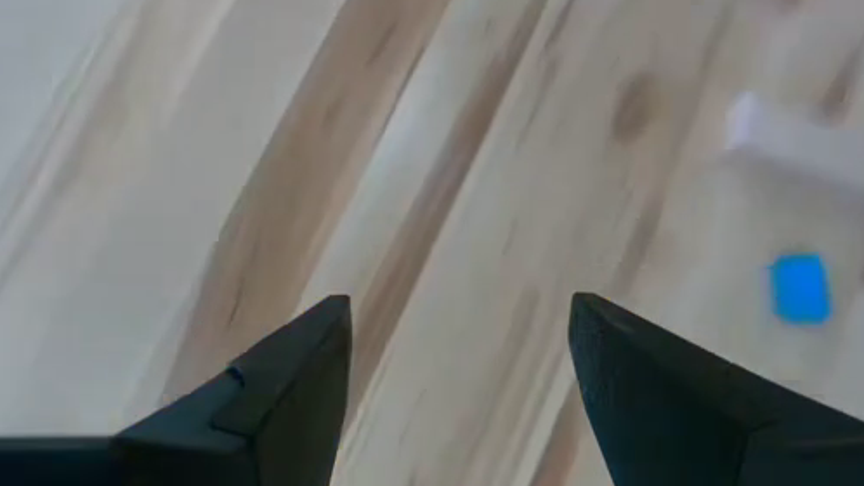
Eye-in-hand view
> from the fingertips, is the blue block under 0.14 meters away
Return a boolean.
false
> Tell me whether the bar is left or right of the end effector. Reply in plain English.
To reach the bar, the hand has to go right.
